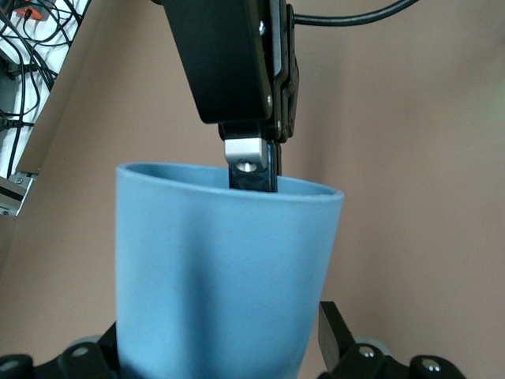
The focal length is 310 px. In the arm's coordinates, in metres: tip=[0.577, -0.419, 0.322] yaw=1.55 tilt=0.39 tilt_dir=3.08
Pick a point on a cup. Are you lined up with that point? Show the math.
Cup: pixel (225, 276)
Going straight down, the gripper lands at: (235, 308)
Error right in the picture ≈ 0.000 m
Error up in the picture ≈ 0.014 m
Picture right, in the arm's axes = (cos(yaw), sin(yaw)) = (cos(1.55), sin(1.55)) = (0.021, 1.000)
Picture up, in the arm's axes = (-sin(yaw), cos(yaw)) = (-1.000, 0.021)
Move = error right × picture right + error up × picture up = 0.000 × (0.021, 1.000) + 0.014 × (-1.000, 0.021) = (-0.014, 0.000) m
Target = tip + move = (0.577, -0.419) + (-0.014, 0.000) = (0.563, -0.419) m
Distance to move = √((-0.014)² + 0.000²) = 0.014 m
Lined up (within 0.02 m)? 0.014 < 0.02, so yes
